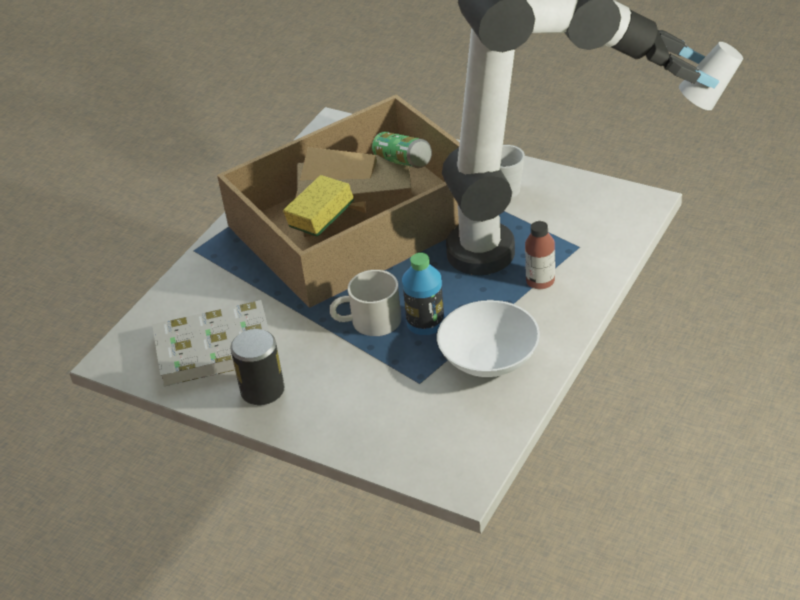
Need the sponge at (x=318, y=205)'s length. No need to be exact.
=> Approximately 12 cm.
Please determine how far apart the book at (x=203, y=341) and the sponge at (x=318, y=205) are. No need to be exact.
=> Approximately 32 cm.
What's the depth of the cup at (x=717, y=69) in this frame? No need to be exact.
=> Approximately 237 cm.
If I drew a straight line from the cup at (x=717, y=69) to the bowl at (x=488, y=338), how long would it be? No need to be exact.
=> Approximately 60 cm.
